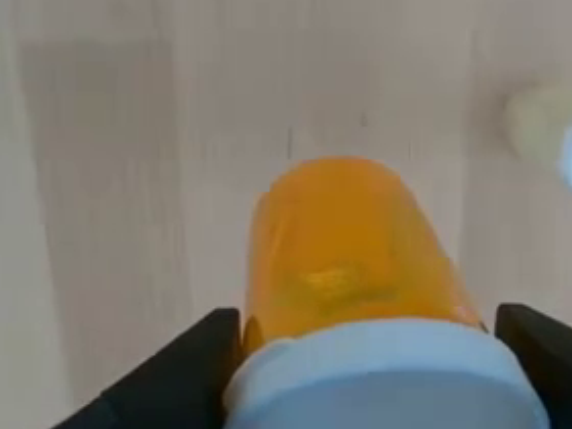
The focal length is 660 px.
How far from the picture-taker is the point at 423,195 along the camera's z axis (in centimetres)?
22.0

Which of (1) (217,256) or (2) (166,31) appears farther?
(1) (217,256)

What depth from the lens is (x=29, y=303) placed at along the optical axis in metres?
0.23

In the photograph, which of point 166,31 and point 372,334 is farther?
point 166,31

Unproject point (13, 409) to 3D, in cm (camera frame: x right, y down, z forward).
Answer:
(-10.0, 7.1, 24.1)

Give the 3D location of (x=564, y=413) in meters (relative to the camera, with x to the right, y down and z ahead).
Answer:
(0.034, 0.024, 0.080)

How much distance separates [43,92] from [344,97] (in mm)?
95

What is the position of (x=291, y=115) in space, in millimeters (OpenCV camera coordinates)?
(2, -32, 212)

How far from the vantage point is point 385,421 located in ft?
0.26

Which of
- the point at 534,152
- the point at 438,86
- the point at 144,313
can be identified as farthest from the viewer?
the point at 144,313

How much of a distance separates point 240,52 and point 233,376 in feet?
0.45

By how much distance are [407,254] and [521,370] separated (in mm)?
27

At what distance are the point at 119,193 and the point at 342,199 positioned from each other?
11.8 cm

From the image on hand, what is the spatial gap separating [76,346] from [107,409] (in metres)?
0.17

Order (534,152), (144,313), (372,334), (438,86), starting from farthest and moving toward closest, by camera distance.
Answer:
(144,313) → (438,86) → (534,152) → (372,334)

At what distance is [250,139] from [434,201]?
0.06m

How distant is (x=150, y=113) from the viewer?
0.21 metres

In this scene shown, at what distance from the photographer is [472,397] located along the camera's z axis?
0.08 meters

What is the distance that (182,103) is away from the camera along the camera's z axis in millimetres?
211

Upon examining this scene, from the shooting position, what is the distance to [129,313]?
23.1 centimetres

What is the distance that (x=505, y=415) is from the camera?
0.261ft

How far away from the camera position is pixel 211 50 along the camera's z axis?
206mm

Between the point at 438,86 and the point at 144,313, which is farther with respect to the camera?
the point at 144,313
